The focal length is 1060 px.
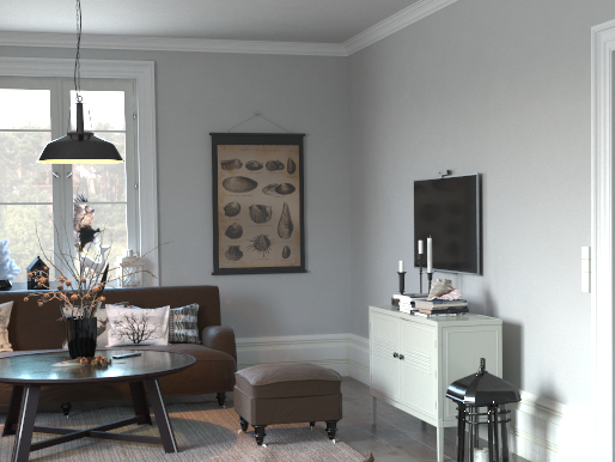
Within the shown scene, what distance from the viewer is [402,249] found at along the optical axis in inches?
300

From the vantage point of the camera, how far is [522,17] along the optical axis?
5771 mm

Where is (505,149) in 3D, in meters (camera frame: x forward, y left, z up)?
(5.99, -1.12, 0.46)

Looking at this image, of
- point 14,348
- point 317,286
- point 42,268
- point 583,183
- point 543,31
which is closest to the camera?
point 583,183

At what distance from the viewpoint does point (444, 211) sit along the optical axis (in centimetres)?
676

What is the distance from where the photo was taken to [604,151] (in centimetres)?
493

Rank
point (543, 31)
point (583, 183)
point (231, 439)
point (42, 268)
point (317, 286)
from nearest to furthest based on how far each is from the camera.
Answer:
point (583, 183) → point (543, 31) → point (231, 439) → point (42, 268) → point (317, 286)

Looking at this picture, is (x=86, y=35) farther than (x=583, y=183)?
Yes

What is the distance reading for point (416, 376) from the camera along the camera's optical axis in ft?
19.5

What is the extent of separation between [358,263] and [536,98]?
3.26 meters

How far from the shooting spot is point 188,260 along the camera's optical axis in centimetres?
849

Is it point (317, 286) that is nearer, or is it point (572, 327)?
point (572, 327)

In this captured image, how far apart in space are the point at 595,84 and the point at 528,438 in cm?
194

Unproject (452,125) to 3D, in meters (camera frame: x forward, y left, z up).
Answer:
(6.71, -0.92, 0.67)

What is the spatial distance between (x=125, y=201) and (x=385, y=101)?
2201mm

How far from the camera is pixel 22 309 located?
24.8 ft

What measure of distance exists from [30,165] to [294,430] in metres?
3.17

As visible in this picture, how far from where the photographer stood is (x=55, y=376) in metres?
5.71

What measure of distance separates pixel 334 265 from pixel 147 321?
1.93m

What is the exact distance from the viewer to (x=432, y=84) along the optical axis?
23.1 feet

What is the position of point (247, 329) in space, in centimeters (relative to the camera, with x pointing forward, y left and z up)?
(862, 49, -80)

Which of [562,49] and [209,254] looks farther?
[209,254]

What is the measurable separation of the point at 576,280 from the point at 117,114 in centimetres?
438
